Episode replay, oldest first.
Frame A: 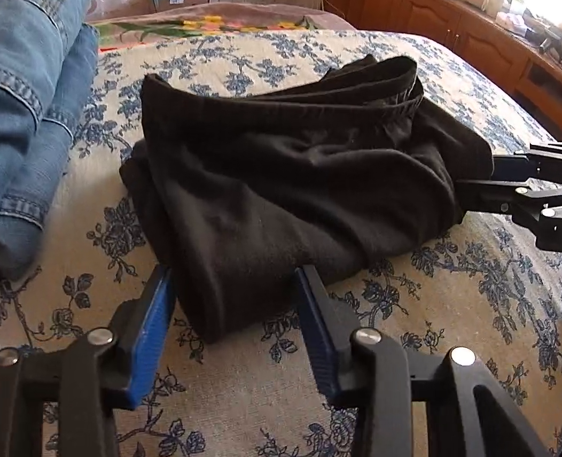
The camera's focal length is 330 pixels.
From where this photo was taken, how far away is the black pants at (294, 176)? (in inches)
That's 5.8 inches.
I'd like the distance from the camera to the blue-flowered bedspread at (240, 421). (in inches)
Looks like 4.5 inches.
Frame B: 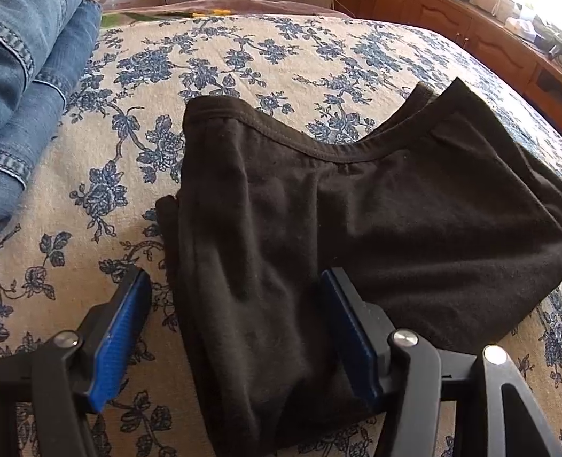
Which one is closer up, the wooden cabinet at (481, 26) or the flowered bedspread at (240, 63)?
The flowered bedspread is in front.
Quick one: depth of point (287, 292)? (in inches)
I'd estimate 4.4 inches.
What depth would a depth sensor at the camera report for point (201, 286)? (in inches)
I'd say 3.9 inches.
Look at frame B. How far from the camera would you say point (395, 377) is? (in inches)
Roughly 2.8 inches from the viewpoint.
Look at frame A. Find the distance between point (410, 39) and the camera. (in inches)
Roughly 16.3 inches from the viewpoint.
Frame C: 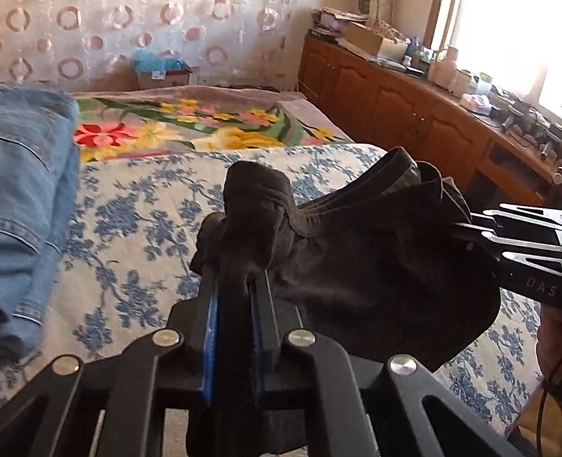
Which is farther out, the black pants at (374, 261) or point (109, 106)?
Point (109, 106) is further away.
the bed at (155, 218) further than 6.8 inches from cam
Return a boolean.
true
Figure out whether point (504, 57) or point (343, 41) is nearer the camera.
Point (504, 57), I think.
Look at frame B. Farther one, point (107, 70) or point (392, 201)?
Point (107, 70) lies farther out.
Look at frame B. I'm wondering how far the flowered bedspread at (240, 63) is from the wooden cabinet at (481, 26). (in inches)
Estimated: 56.7 inches.
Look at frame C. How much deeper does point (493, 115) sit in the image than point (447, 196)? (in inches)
Roughly 42.9 inches.
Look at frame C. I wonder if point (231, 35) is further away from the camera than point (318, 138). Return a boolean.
true
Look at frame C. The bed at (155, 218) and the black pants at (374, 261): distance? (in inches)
Best guess: 9.0 inches.
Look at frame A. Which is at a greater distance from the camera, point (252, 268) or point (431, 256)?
point (431, 256)
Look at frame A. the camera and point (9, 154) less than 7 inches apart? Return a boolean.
true
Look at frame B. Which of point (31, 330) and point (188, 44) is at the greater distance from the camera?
Point (188, 44) is farther.
